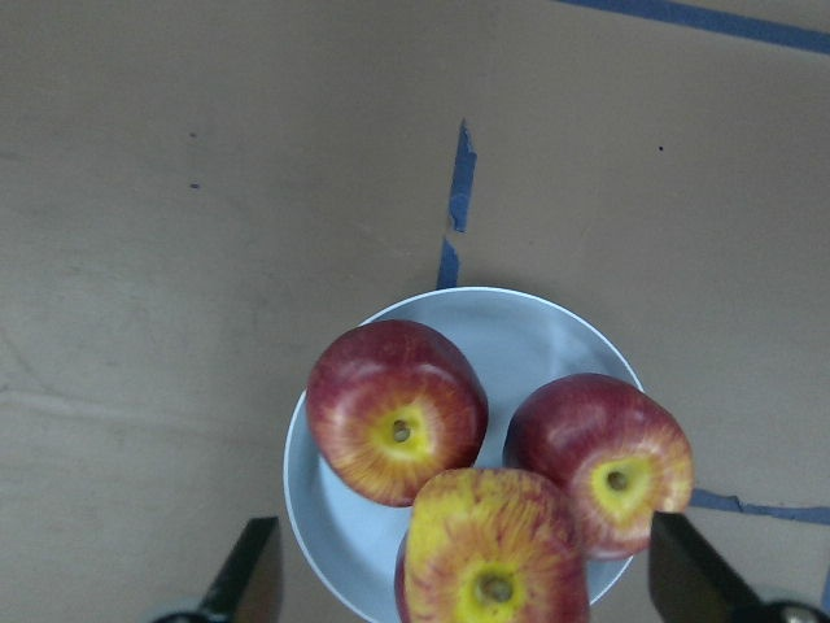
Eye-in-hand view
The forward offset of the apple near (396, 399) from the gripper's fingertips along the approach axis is seventy-four millimetres.
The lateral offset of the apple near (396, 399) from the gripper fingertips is twenty millimetres left.
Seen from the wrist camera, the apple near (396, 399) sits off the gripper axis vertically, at sixteen millimetres up.
